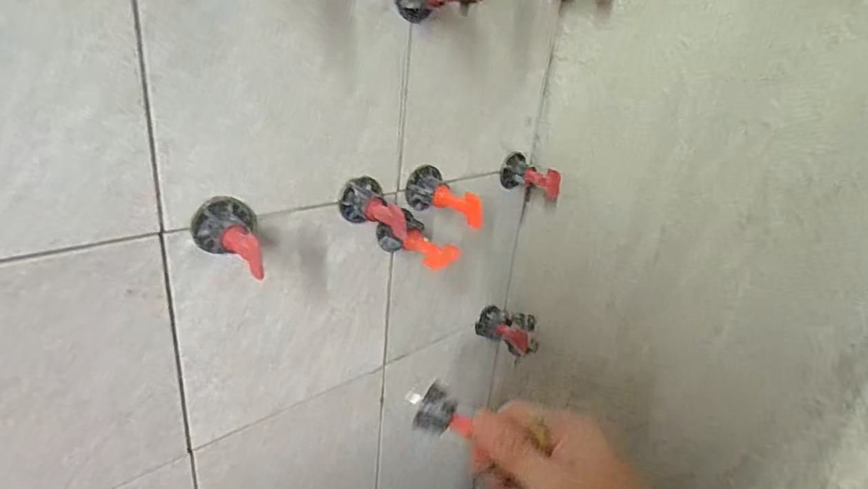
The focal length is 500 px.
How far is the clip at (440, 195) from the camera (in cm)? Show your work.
Opposite edges: (406, 182), (482, 206)
Real span ≈ 5.5 cm
Apparent span = √((482 - 406)² + (206 - 182)²) = 80 px
Depth = focal length × real span / apparent span = 500 × 5.5 / 80 = 34.4 cm
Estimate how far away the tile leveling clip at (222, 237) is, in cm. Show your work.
Opposite edges: (203, 203), (262, 280)
Real span ≈ 5.0 cm
Apparent span = √((262 - 203)² + (280 - 203)²) = 97 px
Depth = focal length × real span / apparent span = 500 × 5.0 / 97 = 25.8 cm
